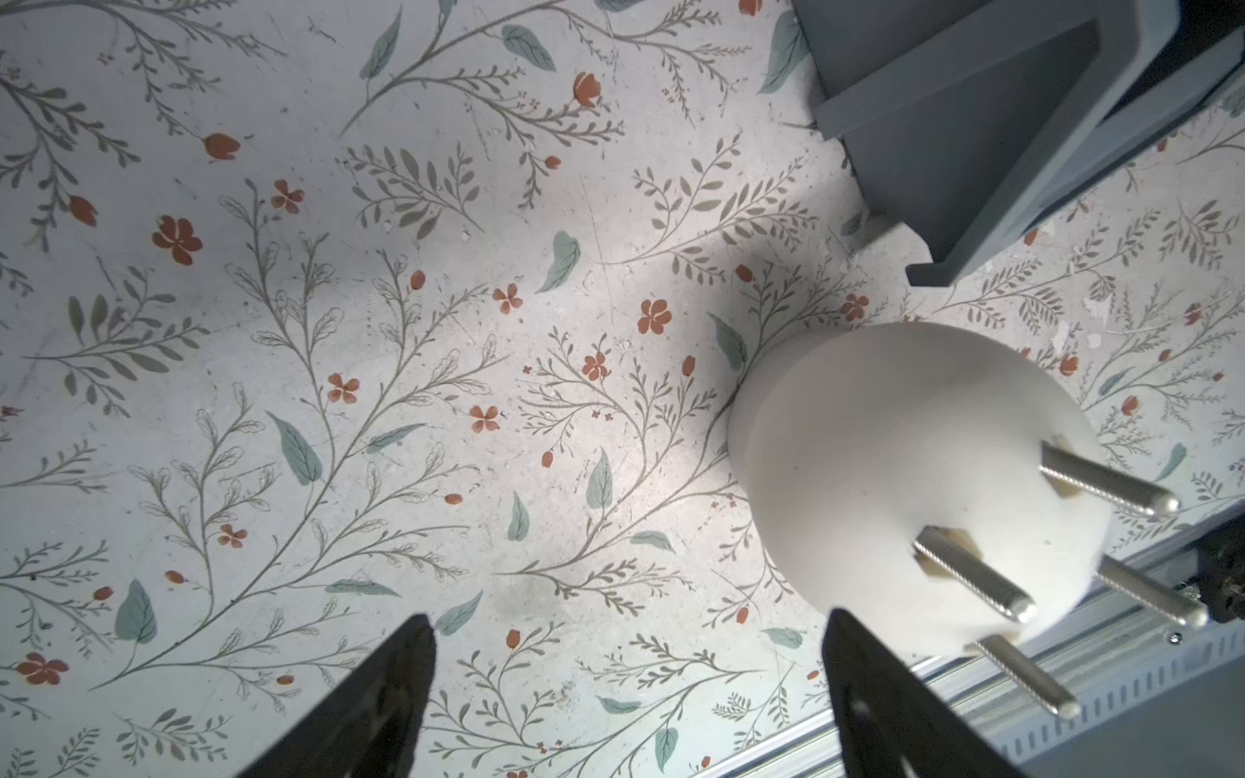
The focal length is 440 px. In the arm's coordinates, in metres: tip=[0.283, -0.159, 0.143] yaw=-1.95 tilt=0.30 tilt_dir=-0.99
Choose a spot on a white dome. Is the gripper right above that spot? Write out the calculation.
White dome: at (877, 458)
Going straight down, the gripper lands at: (577, 436)
Error right in the image ≈ 0.086 m
Error up in the image ≈ 0.020 m (as if seen from straight overhead; perspective puts the point's pixel below the landing spot)
Image right, in the arm's axes = (cos(yaw), sin(yaw)) = (cos(-1.95), sin(-1.95)) = (-0.370, -0.929)
Image up, in the arm's axes = (-sin(yaw), cos(yaw)) = (0.929, -0.370)
Move = error right × image right + error up × image up = 0.086 × (-0.370, -0.929) + 0.020 × (0.929, -0.370) = (-0.013, -0.087) m
New position = tip + move = (0.283, -0.159) + (-0.013, -0.087) = (0.270, -0.246) m
Length of the move = √((-0.013)² + (-0.087)²) = 0.088 m
Lined up (within 0.02 m)? 0.088 ≥ 0.02, so no
